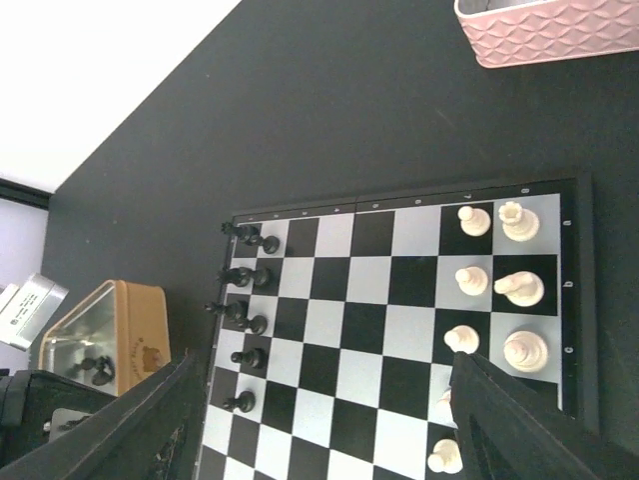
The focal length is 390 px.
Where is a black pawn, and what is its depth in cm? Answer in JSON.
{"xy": [245, 402], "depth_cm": 29.4}
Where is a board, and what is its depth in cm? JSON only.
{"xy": [360, 302], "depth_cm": 26.1}
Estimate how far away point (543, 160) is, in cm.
22.6
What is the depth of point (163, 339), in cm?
40.8
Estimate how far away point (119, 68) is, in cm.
61.4
